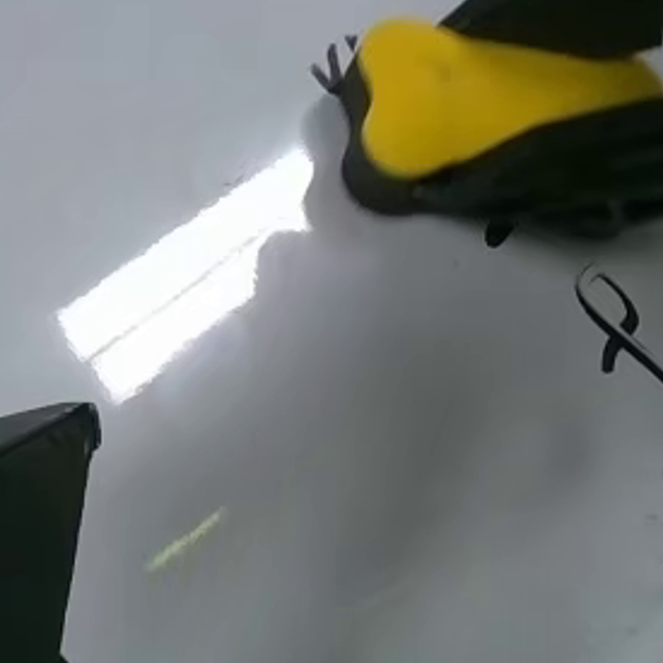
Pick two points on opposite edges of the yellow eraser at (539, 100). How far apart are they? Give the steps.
Real size: about 5.3 cm
Edge pixels: (367, 100), (659, 100)
Size in the image = 659 - 367 = 292 px
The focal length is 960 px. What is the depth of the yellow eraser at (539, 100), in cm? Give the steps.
Depth = focal length * real size / size in the image = 960 * 5.3 / 292 = 17.4 cm
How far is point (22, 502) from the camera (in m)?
0.08
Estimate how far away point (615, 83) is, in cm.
18.4
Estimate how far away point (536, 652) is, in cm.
17.6
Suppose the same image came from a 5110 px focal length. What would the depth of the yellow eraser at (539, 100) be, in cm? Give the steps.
Depth = focal length * real size / size in the image = 5110 * 5.3 / 292 = 92.8 cm
